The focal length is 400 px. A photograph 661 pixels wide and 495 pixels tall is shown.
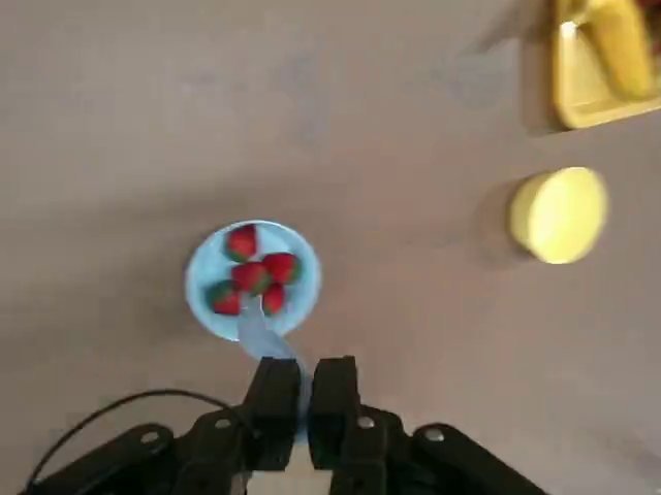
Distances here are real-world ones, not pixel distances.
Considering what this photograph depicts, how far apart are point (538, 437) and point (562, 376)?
11.2 cm

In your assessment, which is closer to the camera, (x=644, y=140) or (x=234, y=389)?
(x=234, y=389)

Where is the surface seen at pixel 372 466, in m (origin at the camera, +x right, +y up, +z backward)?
(0.008, -0.046, -0.086)

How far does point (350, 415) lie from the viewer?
10.8 cm

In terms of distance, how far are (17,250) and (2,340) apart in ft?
0.279

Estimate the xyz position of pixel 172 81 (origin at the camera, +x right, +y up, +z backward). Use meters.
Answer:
(-0.140, 0.148, -0.345)

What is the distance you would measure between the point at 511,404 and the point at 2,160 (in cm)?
68.4

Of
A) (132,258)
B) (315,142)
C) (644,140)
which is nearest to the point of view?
(132,258)

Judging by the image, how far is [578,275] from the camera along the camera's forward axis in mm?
585

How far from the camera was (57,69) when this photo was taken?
0.315m

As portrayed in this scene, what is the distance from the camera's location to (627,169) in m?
0.563

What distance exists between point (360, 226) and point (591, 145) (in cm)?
34.5

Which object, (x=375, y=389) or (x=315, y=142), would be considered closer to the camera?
(x=315, y=142)

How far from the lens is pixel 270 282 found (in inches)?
15.27

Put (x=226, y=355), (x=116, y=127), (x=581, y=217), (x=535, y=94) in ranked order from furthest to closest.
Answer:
(x=581, y=217) > (x=535, y=94) > (x=226, y=355) > (x=116, y=127)

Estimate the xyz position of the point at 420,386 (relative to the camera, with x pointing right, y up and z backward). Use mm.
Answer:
(117, -180, -533)

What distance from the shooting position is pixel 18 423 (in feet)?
1.227

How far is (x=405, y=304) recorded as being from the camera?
1.608 ft

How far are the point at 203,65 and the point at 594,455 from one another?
0.879 meters

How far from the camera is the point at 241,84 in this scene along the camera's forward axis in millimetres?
364

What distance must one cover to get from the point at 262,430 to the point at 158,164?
312 mm

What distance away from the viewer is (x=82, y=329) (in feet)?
1.216
